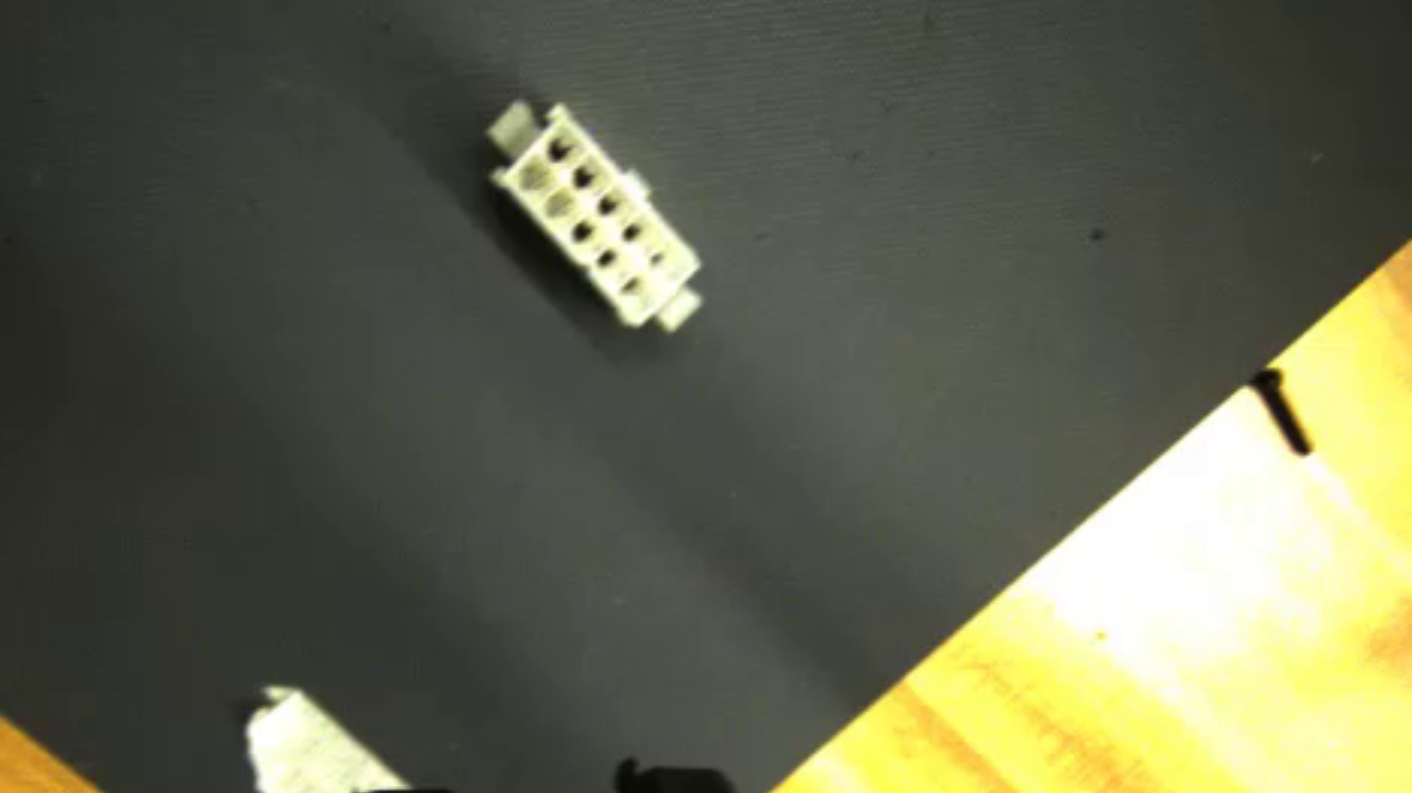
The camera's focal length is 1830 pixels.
Input: The white terminal is how far from the camera? No need to be exact.
Output: about 9 inches
